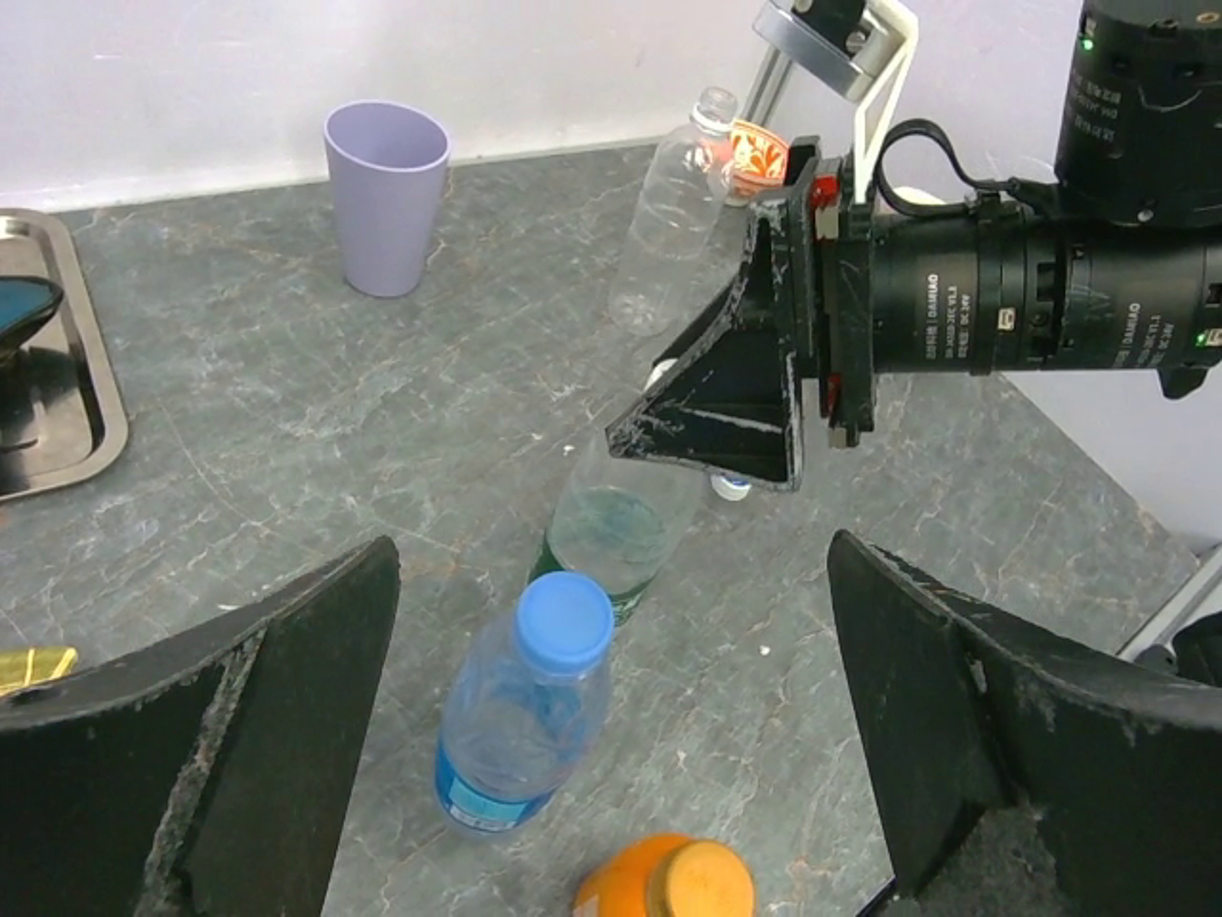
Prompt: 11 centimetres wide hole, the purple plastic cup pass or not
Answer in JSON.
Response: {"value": true}

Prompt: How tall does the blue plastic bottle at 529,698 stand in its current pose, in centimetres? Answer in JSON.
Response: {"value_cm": 22.1}

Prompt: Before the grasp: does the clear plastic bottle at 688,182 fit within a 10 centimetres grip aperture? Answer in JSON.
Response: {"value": true}

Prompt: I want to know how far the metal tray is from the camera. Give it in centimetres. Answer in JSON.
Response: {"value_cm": 46.5}

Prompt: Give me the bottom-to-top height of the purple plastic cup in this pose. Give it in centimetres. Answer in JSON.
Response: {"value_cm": 12.8}

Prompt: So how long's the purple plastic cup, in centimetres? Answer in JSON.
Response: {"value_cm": 14.4}

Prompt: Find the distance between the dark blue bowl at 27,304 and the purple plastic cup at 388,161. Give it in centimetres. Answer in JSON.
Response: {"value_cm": 26.0}

